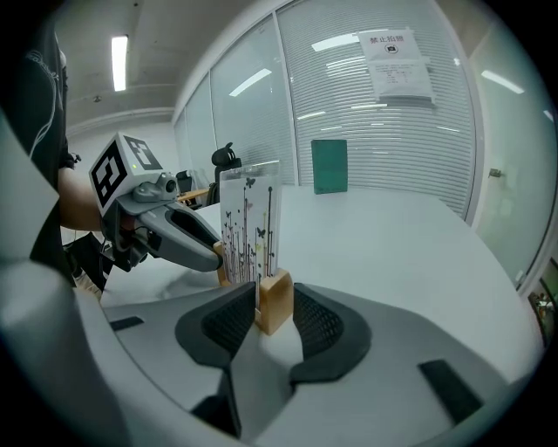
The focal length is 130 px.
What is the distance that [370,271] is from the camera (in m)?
0.157

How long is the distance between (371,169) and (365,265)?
2.185 ft

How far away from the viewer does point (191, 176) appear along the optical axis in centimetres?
230.8

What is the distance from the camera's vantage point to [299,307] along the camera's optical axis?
0.094 m

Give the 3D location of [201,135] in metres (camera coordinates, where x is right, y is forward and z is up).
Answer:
(-1.096, 1.575, 1.247)

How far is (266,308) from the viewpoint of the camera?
0.097 meters

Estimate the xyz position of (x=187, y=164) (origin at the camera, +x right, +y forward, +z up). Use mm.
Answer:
(-1880, 2322, 1183)

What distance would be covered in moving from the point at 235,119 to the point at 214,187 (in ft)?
2.437

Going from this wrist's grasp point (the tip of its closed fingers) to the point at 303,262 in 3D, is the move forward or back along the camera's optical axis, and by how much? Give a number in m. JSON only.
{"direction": "forward", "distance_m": 0.096}

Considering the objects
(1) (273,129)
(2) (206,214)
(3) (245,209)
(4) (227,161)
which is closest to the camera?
(3) (245,209)

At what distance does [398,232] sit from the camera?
0.223 m

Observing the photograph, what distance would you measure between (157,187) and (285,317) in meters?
0.216

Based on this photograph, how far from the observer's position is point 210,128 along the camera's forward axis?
1386 mm

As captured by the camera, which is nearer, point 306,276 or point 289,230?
point 306,276

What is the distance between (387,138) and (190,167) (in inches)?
115.30

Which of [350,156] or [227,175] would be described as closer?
[227,175]

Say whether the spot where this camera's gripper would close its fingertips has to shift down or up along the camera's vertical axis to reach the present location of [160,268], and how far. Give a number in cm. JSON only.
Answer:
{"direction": "down", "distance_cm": 4.4}

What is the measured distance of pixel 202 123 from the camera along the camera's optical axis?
4.814 feet

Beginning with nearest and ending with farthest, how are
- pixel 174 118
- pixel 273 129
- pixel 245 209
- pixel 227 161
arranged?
pixel 245 209
pixel 273 129
pixel 227 161
pixel 174 118

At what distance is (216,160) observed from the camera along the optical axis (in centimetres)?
109.3

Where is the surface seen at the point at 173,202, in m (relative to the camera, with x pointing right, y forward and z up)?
(-0.153, 0.166, 0.028)

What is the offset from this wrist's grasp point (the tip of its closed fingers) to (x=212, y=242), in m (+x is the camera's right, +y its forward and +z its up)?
(-0.080, 0.059, 0.025)

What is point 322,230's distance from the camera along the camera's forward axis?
290 mm

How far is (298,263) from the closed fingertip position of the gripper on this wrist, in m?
0.106

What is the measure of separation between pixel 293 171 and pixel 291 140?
8.83 inches

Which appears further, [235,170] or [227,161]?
[227,161]

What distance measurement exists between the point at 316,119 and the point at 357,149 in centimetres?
32.2
